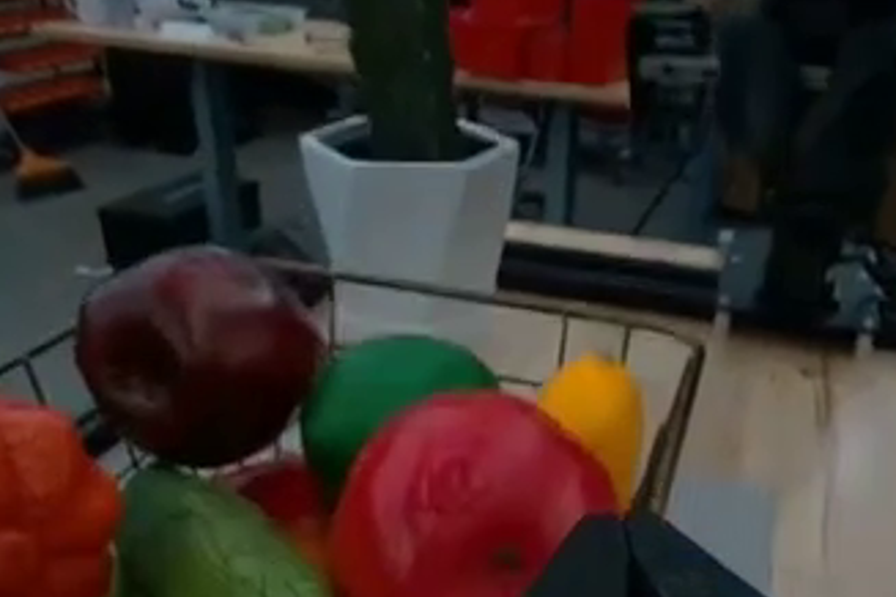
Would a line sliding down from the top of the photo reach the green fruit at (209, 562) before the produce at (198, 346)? no
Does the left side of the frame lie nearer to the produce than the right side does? yes
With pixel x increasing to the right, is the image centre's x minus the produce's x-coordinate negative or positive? positive
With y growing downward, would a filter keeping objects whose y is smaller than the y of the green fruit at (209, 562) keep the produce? yes
